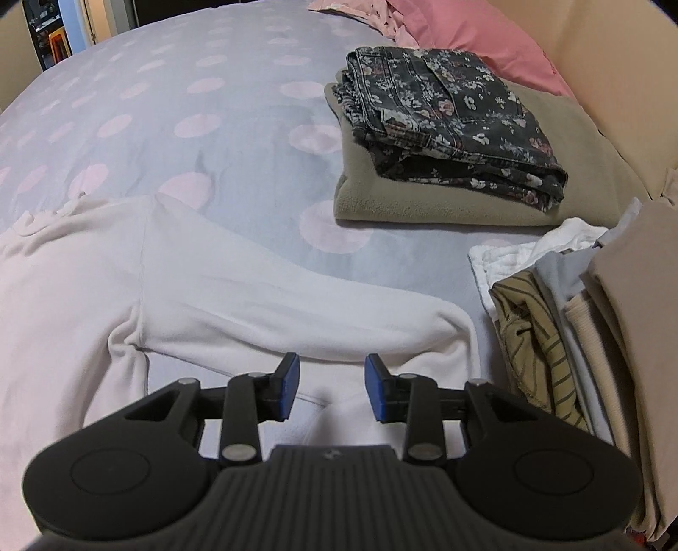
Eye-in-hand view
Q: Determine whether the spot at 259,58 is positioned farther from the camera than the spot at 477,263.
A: yes
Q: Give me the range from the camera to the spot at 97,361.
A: approx. 21.5 cm
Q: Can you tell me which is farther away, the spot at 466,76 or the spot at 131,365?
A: the spot at 466,76
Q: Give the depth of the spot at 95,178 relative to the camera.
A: approx. 33.6 cm
